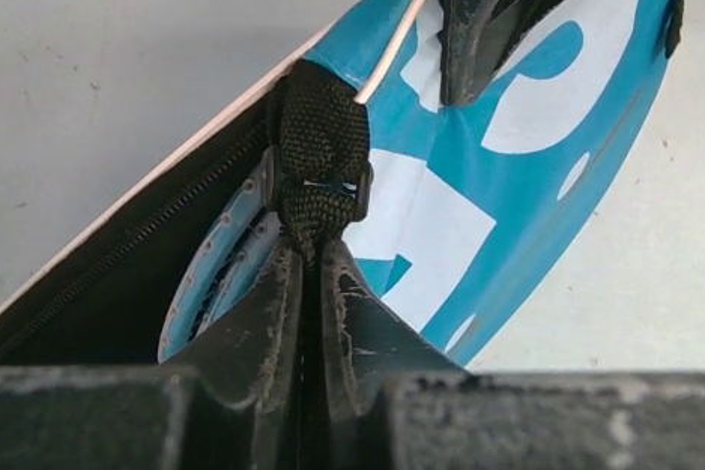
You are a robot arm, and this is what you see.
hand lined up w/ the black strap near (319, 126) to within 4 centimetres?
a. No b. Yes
b
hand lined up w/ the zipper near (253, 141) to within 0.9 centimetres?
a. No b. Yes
a
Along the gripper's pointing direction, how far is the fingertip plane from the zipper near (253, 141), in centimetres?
2.0 centimetres
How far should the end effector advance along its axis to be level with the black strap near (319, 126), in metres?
0.015 metres
